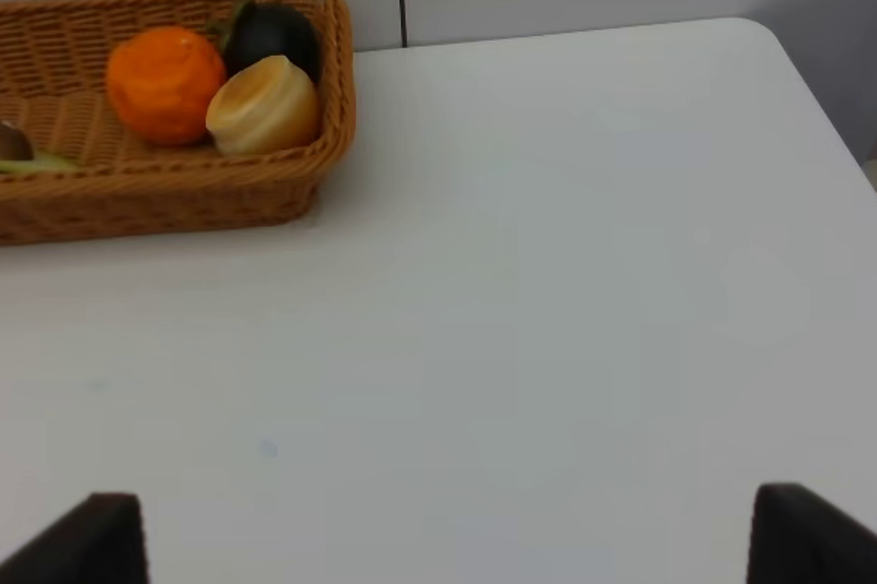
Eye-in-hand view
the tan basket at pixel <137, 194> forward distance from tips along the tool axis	36.9 centimetres
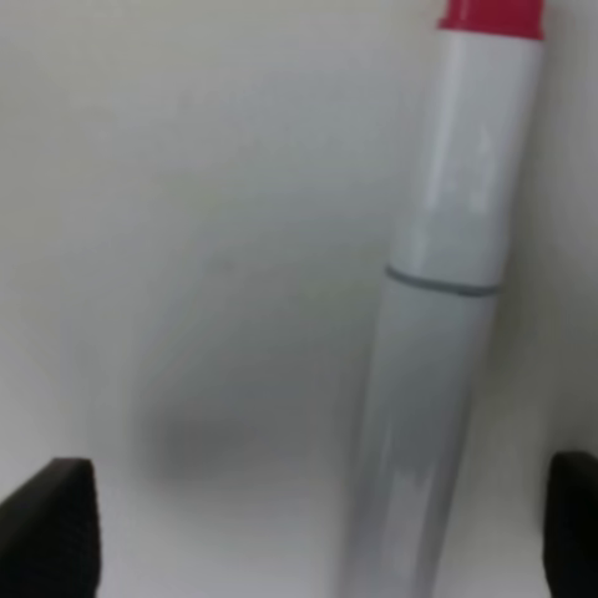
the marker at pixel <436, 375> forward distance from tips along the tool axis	0.7 centimetres
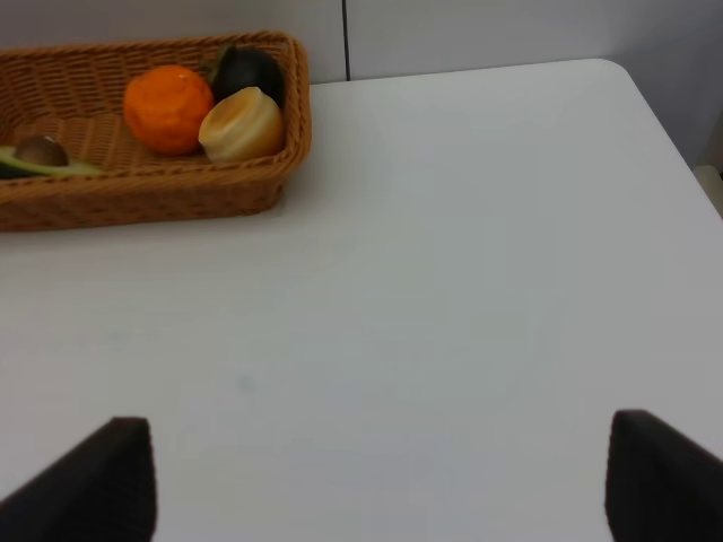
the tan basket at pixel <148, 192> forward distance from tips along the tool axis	37.1 centimetres
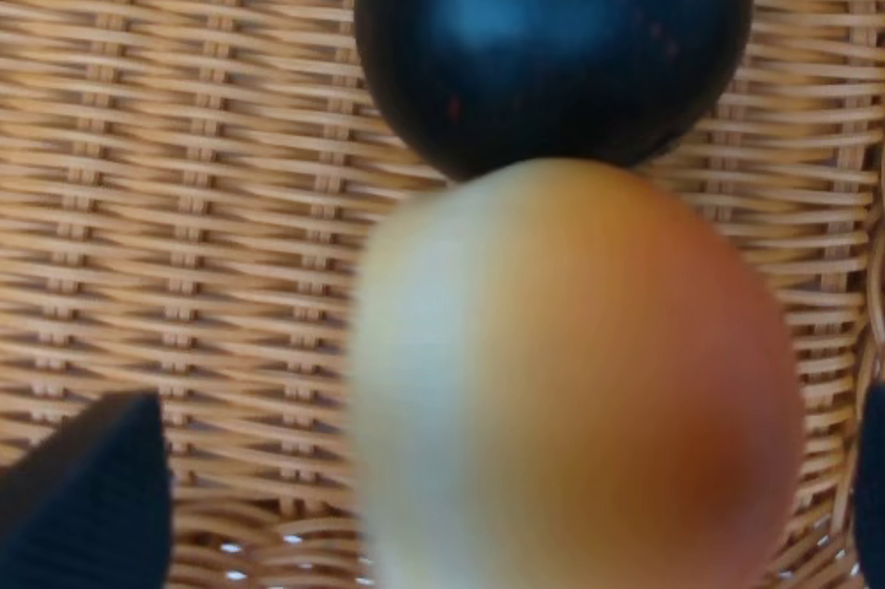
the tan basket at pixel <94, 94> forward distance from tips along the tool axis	10.2 centimetres
